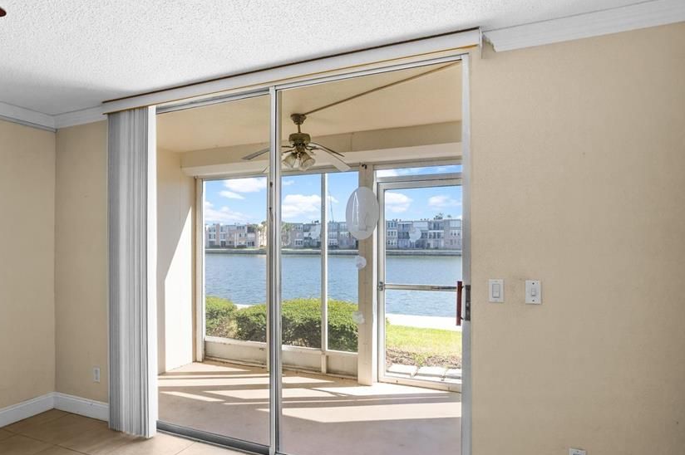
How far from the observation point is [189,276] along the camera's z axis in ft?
12.7

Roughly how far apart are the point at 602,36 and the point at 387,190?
4.43 ft

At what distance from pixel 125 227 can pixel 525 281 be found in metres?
2.76

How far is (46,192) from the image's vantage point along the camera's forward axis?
11.7 ft

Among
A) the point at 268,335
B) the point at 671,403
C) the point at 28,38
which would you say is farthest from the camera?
the point at 268,335

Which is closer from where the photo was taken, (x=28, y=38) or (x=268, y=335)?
(x=28, y=38)

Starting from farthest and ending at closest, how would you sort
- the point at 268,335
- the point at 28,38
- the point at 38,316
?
the point at 38,316
the point at 268,335
the point at 28,38

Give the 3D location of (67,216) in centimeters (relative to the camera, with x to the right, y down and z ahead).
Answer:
(-233, -9, 354)

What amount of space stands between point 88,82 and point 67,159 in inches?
40.9

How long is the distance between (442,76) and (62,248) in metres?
3.33

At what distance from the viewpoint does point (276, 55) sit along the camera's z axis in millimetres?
2488

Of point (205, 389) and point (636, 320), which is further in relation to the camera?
point (205, 389)

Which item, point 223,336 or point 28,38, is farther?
point 223,336

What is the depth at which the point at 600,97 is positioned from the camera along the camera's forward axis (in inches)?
79.8

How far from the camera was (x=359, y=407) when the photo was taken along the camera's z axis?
313cm

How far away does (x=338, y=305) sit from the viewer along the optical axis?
9.22 ft

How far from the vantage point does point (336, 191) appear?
2724 mm

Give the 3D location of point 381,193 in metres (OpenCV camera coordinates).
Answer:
(0.25, -0.21, 2.74)

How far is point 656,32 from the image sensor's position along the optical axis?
1.96 meters

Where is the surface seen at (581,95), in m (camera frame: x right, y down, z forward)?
(1.15, -0.63, 2.06)

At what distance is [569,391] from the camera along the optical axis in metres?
2.01

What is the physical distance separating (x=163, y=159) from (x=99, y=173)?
2.78ft

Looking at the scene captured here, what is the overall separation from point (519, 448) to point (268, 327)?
162 cm
